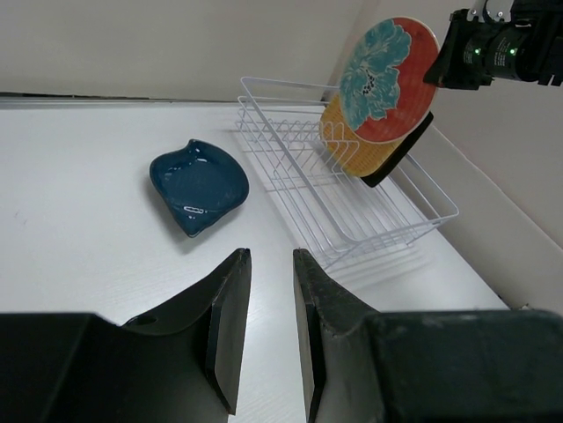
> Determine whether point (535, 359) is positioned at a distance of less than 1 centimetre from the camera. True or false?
false
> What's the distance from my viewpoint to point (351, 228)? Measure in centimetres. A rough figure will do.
roughly 68 centimetres
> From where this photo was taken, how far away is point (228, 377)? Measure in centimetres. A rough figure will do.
roughly 10 centimetres
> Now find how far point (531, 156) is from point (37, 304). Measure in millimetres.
roughly 837 millimetres
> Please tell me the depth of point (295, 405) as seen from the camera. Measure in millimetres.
roughly 417 millimetres
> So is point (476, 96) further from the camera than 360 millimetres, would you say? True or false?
true
